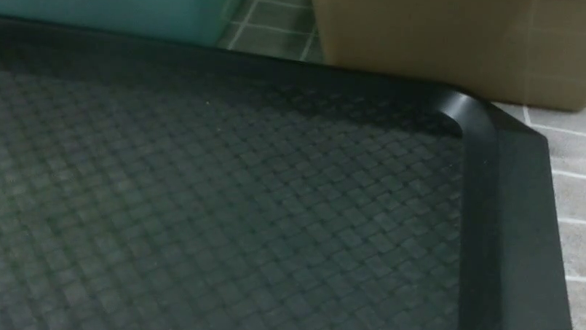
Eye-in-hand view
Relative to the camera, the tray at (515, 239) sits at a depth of 10 inches.
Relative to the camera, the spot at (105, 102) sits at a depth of 15 inches.
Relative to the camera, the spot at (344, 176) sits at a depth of 13 inches.
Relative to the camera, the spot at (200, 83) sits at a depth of 16 inches.
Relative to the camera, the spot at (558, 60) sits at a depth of 14 inches.
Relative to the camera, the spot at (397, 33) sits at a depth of 15 inches.
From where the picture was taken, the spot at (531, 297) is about 10 inches away.
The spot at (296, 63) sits 16 inches from the camera.
